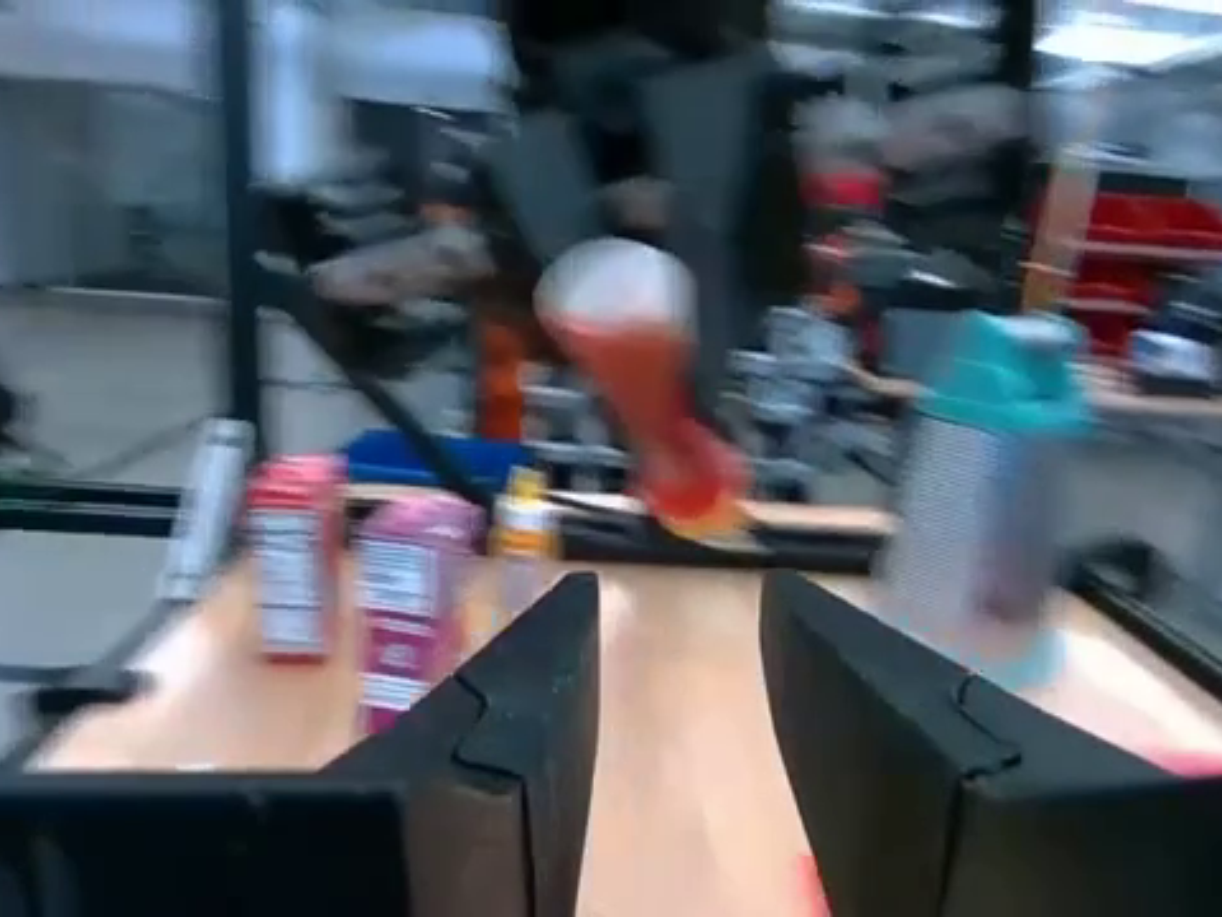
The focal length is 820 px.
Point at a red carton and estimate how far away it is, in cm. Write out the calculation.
Pixel: (296, 495)
Edges: (294, 457), (294, 658)
Size in pixels = 658 − 457 = 201 px
True size ≈ 12.8 cm
Depth = focal length × true size ÷ size in pixels = 820 × 12.8 ÷ 201 = 52.2 cm
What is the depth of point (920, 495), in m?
0.571
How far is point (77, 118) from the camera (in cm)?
485.0
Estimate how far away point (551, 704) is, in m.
0.068
